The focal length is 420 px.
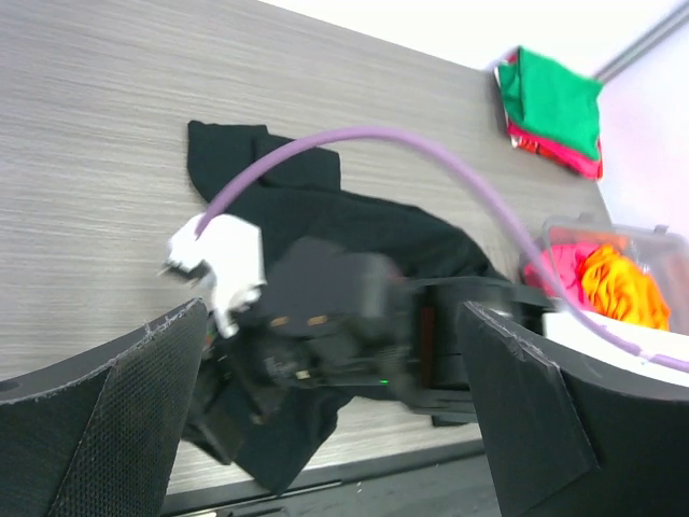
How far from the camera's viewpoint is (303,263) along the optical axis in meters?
0.227

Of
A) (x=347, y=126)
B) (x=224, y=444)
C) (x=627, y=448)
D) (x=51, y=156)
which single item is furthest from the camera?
(x=347, y=126)

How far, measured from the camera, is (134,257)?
0.451 meters

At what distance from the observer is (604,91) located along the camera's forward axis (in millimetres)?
977

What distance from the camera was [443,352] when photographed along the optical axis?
239 mm

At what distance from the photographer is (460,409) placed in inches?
9.15

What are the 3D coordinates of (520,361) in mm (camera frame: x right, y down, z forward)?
(42, 24, 102)

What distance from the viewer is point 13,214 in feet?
1.370

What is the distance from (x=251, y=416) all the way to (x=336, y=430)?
18.4cm

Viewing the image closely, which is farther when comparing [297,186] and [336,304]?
[297,186]

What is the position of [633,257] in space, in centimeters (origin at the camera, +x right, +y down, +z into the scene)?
(57.8, -0.6, 84.0)

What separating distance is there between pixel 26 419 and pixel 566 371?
96 mm

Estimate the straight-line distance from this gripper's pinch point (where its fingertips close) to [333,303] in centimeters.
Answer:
5.7

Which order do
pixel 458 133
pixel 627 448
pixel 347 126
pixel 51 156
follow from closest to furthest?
pixel 627 448, pixel 51 156, pixel 347 126, pixel 458 133

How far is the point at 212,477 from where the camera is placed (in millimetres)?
405

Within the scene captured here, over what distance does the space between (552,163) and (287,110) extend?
57.5 centimetres

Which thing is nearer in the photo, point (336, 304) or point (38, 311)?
point (336, 304)

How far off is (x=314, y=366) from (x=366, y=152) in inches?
17.88

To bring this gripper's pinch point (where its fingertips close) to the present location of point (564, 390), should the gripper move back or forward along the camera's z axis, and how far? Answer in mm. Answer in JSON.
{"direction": "back", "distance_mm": 66}

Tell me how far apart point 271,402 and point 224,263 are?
0.120 metres

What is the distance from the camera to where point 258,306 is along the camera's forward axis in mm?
229

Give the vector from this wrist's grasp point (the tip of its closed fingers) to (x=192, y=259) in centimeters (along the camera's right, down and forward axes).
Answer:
(-9.2, -1.9, 11.4)

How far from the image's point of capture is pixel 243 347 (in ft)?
0.956

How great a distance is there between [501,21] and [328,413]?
782 mm

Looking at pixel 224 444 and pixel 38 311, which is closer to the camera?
pixel 224 444

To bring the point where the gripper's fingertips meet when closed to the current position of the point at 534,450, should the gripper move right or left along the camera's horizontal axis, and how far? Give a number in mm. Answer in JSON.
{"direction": "right", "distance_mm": 46}

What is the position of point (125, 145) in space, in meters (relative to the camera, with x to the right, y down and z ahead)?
(-0.260, -0.136, 0.495)
